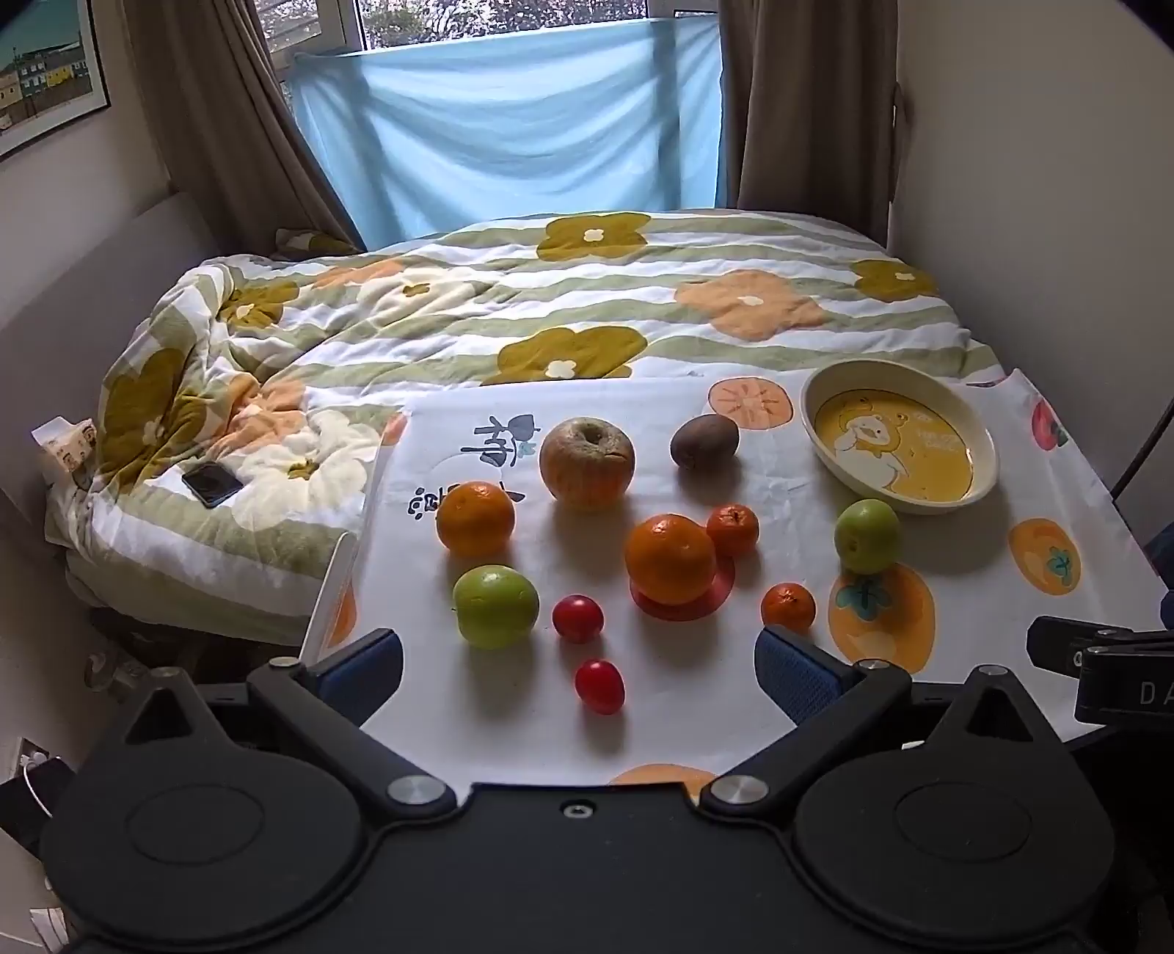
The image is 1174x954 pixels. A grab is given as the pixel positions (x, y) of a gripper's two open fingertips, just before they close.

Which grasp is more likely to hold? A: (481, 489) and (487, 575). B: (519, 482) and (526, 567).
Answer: A

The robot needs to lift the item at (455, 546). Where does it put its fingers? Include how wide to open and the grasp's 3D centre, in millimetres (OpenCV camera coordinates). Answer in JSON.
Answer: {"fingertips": [[426, 526], [534, 502]], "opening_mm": 88, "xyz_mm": [-77, 5, 426]}

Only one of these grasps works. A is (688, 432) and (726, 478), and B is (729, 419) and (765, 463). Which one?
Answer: A

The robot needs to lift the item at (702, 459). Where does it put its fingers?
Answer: [[679, 478], [743, 439]]

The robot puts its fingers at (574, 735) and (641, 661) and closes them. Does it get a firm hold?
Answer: Yes

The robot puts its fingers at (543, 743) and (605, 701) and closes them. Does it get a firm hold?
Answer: No

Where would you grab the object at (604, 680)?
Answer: [[562, 699], [641, 688]]

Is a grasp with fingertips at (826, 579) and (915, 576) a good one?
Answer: No

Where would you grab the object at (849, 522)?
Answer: [[823, 524], [905, 568]]

